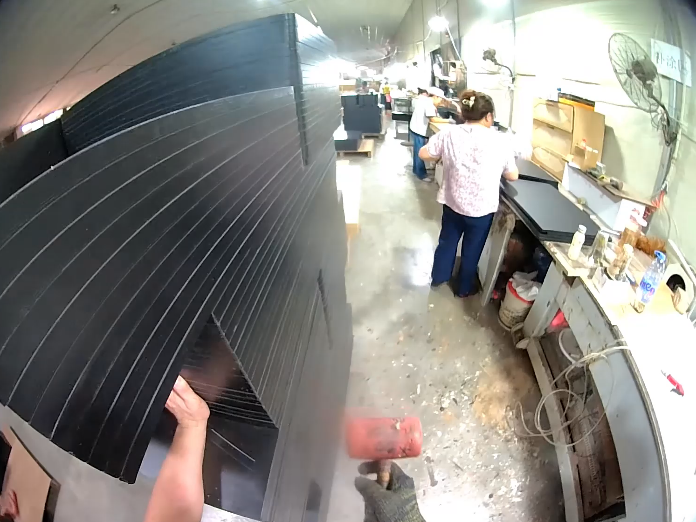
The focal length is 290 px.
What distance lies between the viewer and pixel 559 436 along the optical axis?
987 mm

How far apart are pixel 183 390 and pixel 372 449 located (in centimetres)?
27.2

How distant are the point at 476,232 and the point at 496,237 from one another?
0.460 ft

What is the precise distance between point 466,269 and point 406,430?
5.721 ft

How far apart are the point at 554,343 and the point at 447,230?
101.7cm

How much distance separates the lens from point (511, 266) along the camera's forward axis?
6.270 feet

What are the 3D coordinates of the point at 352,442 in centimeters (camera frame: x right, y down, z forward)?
(0.7, 24.4, 33.0)

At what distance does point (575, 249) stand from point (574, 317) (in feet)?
1.12

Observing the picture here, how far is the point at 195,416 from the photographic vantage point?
33.3cm

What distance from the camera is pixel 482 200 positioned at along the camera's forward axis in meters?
1.52

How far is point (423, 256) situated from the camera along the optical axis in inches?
93.00

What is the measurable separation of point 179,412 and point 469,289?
1.97m

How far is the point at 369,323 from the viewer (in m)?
1.87

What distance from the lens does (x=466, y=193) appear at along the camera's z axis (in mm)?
1530

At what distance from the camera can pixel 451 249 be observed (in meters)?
1.90

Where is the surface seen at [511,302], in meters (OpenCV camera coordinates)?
(1.072, 0.256, 1.637)

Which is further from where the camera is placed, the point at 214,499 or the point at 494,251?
the point at 494,251

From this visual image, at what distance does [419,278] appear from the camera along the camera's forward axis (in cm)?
215.9

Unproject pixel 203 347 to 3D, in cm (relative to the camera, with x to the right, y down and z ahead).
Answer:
(-21.5, 12.7, 37.3)
